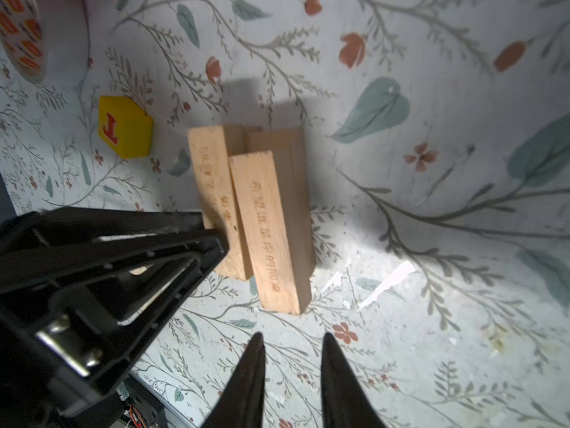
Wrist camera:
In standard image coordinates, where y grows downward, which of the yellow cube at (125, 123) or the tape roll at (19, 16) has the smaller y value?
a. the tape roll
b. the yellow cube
a.
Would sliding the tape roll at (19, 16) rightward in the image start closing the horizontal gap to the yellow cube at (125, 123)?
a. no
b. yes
b.
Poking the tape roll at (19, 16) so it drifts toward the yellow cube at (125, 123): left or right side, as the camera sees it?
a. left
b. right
a.
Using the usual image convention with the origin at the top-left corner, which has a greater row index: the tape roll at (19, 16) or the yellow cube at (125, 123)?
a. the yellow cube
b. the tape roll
a.
